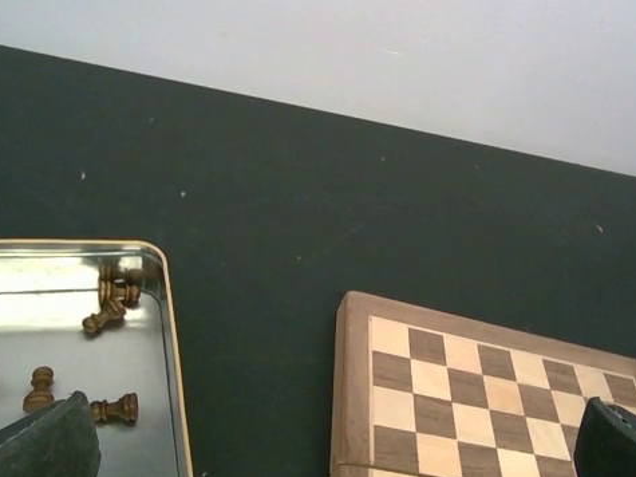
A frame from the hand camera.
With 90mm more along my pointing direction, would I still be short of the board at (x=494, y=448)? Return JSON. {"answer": true}
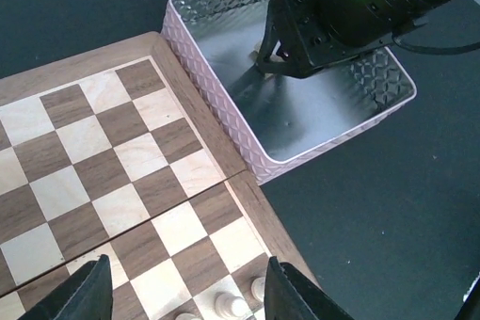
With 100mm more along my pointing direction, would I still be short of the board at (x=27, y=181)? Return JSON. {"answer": true}
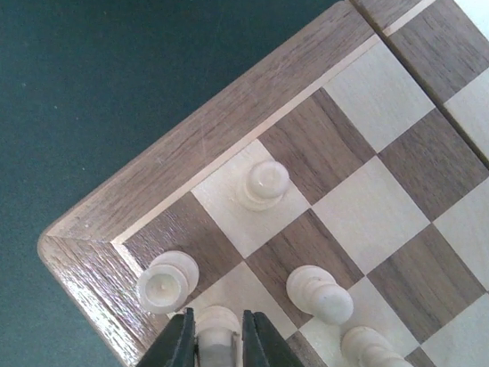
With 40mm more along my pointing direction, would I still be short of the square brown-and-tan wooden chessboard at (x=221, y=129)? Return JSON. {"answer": true}
